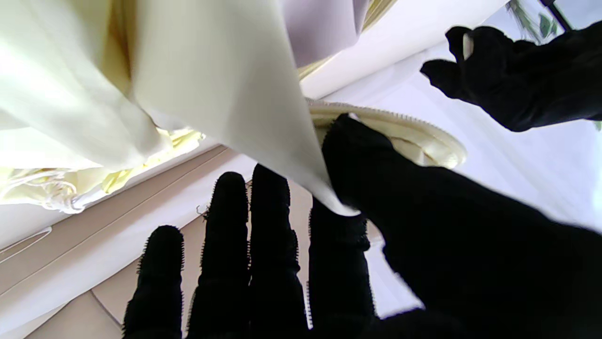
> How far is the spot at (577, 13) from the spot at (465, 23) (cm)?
Somewhere around 48.0 centimetres.
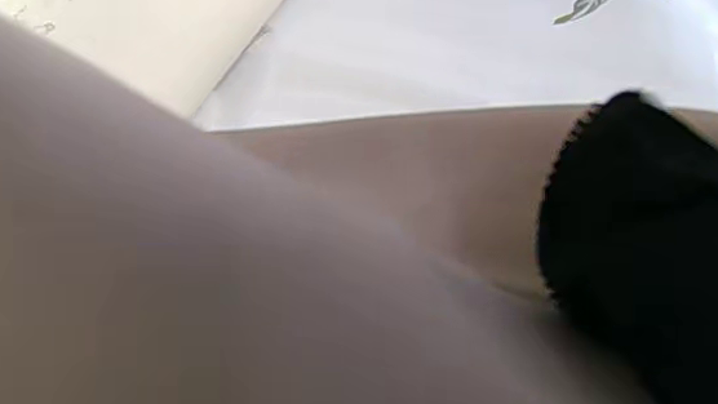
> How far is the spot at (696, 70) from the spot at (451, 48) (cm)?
Somewhere around 26.0 centimetres.
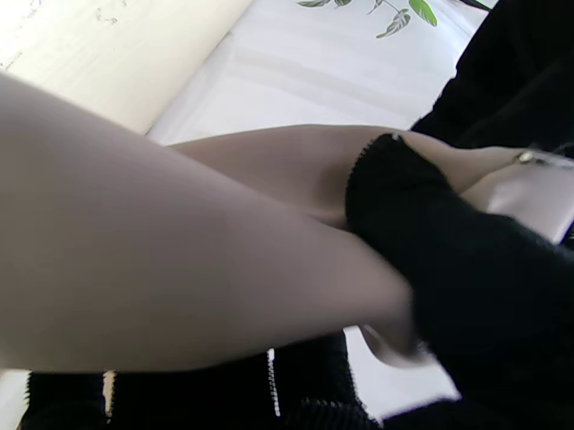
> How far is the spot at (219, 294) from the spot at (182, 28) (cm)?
Somewhere around 50.1 centimetres.
